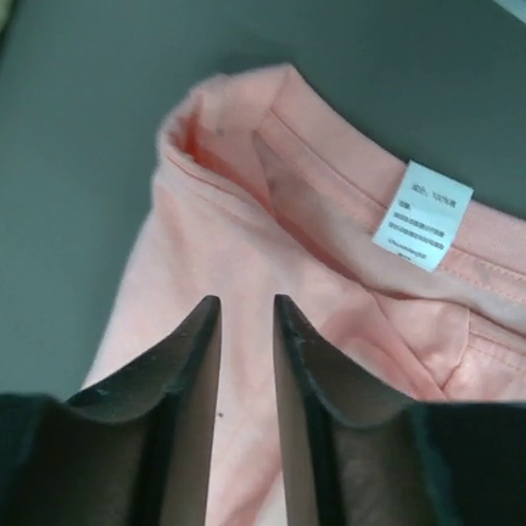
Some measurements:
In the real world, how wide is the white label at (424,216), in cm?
2.4 centimeters wide.

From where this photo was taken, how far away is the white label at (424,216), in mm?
It's about 167 millimeters away.

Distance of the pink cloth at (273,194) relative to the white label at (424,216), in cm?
About 5.9 centimeters, straight-line.

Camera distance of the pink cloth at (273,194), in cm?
Estimated at 19.1 centimeters.

